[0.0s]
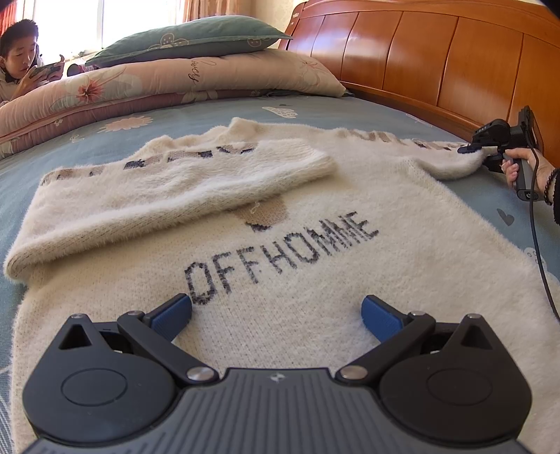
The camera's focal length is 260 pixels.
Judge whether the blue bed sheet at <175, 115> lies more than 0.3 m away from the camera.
yes
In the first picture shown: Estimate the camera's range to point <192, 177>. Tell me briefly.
Close to 0.247 m.
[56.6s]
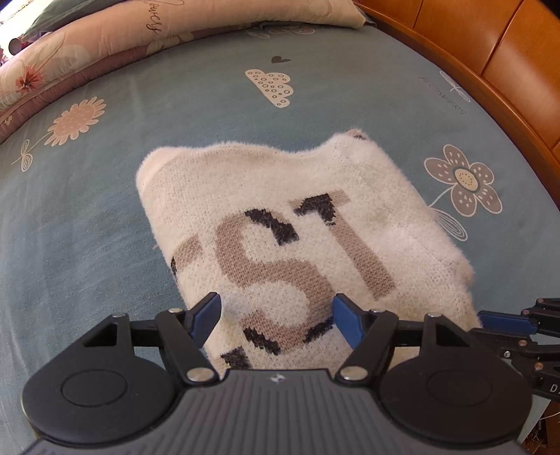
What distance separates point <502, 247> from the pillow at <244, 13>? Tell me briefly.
About 0.694 m.
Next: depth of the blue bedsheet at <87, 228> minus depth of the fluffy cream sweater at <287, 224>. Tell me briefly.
Roughly 0.080 m.
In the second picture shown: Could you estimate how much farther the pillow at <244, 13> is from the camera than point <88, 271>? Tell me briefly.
by 0.209 m
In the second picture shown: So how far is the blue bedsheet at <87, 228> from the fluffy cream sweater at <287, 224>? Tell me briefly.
Best guess: 0.251 m.
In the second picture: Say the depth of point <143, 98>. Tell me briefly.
It's 0.373 m away.
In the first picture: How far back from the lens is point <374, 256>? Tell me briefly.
Looks like 0.180 m.
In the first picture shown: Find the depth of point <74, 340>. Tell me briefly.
0.065 m from the camera.
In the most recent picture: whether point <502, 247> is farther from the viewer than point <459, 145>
no
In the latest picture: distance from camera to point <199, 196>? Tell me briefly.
It's about 0.199 m away.
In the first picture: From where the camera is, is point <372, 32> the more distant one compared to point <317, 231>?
yes
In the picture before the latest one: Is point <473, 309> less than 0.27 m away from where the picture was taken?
yes
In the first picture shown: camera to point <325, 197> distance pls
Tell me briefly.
Close to 0.240 m.
